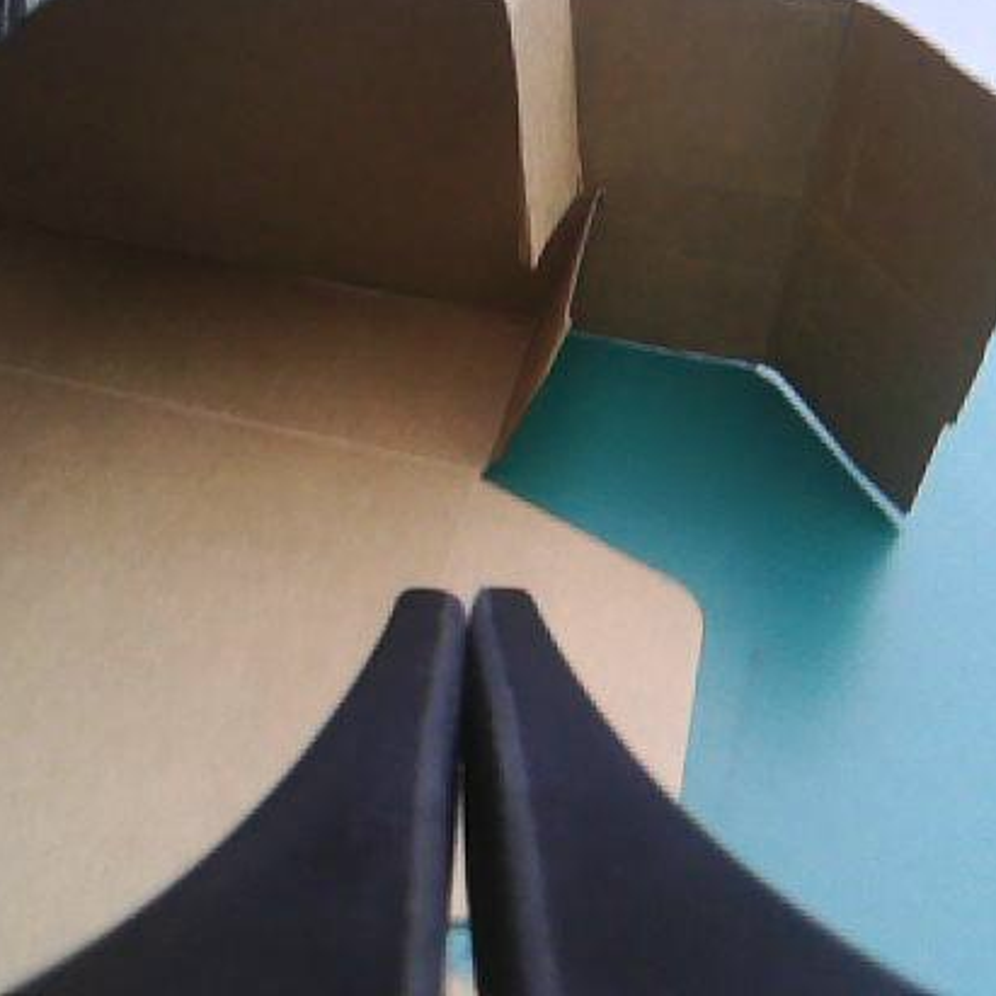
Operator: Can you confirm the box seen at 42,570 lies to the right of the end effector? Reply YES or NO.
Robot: NO.
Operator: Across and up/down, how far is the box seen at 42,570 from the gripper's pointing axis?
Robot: Left by 0.151 m / down by 0.155 m.
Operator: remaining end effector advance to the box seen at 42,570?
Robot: 0.280 m.
